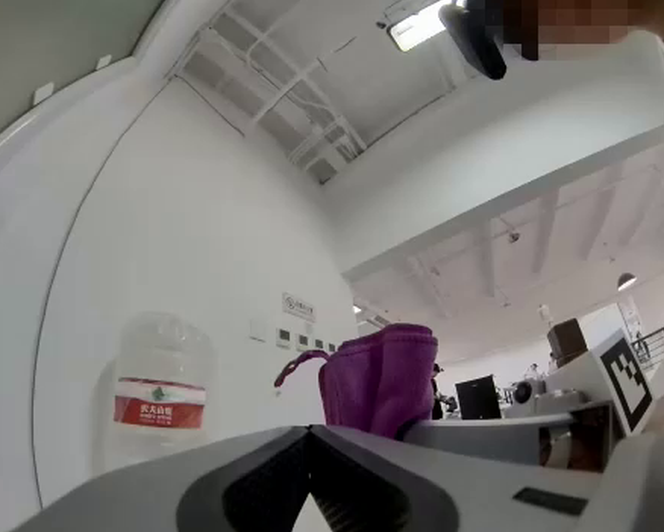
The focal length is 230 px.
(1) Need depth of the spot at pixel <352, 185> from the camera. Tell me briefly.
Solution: 2.34 metres, roughly.
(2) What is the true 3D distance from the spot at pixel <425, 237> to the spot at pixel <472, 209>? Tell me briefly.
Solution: My estimate is 0.38 metres.
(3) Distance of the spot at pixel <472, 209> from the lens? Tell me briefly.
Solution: Roughly 1.49 metres from the viewpoint.
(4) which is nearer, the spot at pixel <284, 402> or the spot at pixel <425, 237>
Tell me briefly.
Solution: It looks like the spot at pixel <284, 402> is nearer.
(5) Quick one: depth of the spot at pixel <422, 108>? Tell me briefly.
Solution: I'd estimate 2.18 metres.
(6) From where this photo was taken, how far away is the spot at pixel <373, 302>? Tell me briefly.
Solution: It's 4.85 metres away.
